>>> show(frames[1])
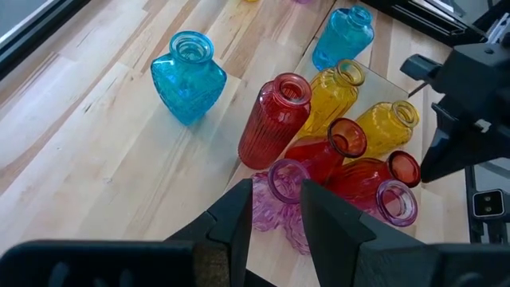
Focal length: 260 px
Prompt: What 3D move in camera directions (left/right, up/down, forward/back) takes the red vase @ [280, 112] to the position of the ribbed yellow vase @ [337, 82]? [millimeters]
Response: 68 to the right / 40 up / 52 forward

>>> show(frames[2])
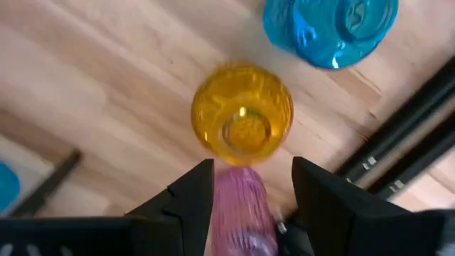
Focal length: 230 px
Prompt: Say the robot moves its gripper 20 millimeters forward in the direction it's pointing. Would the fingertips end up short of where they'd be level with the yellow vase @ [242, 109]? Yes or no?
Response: yes

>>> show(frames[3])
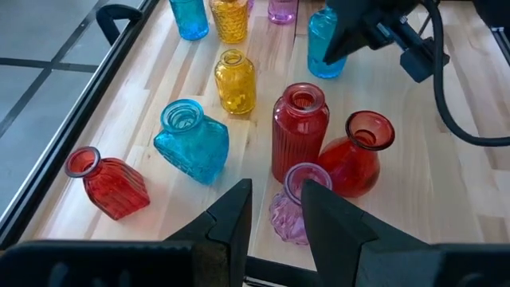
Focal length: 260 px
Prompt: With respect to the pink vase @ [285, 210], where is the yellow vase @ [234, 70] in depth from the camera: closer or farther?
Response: farther

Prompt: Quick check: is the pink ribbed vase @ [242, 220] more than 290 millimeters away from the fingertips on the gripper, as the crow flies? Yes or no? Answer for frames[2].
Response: no

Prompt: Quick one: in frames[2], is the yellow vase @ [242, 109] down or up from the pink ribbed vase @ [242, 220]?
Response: up

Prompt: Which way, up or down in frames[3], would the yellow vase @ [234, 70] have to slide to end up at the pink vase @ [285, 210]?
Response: down

